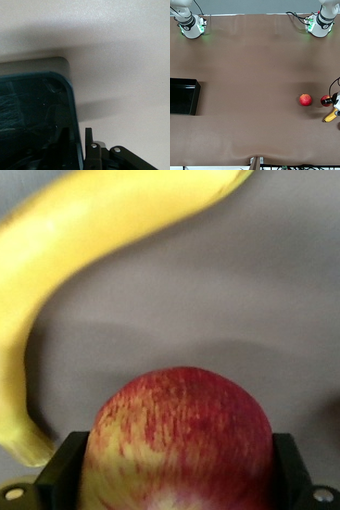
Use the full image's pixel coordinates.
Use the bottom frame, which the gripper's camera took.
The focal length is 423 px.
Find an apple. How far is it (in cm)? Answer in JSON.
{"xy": [178, 458], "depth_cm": 12.6}
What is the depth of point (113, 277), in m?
0.206
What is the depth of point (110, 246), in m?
0.169
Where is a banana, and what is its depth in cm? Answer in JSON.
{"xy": [63, 258], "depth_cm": 16.5}
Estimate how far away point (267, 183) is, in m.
0.199
